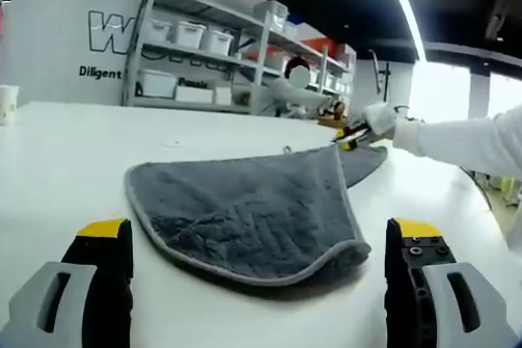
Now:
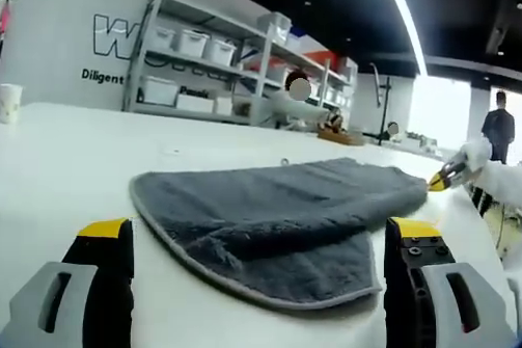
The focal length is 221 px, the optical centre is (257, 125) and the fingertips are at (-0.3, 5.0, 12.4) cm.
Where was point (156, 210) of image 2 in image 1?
[149, 200]
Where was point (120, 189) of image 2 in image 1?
[116, 182]
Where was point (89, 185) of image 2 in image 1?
[84, 180]
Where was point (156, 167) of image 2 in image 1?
[153, 158]
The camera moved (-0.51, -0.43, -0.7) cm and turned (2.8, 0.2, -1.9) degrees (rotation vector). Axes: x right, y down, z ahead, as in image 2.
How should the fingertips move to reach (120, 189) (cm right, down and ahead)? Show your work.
In image 1: (116, 182)
Lens distortion: too large to triangulate
Estimated depth ≈ 21.1 cm
Right of the camera ≈ -15.7 cm
Down from the camera ≈ 7.3 cm
Offset = (right, down, depth) - fingertips = (-15.7, 7.3, 21.1) - (-0.3, 5.0, 12.4) = (-15.4, 2.3, 8.7) cm
Is that point where the fingertips would close? no
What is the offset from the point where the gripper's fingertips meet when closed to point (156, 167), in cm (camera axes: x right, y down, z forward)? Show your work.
In image 1: (153, 158)
Lens distortion: small
Without the rotation = (153, 158) rotated by (-2.8, -0.2, 1.9) degrees = (150, 166)
Disparity in x = 150 - 156 = -6 px, too small to triangulate
Estimated depth ≈ 31.1 cm
Right of the camera ≈ -15.7 cm
Down from the camera ≈ 6.5 cm
Offset = (right, down, depth) - fingertips = (-15.7, 6.5, 31.1) - (-0.3, 5.0, 12.4) = (-15.4, 1.5, 18.7) cm
Is that point where the fingertips would close? no
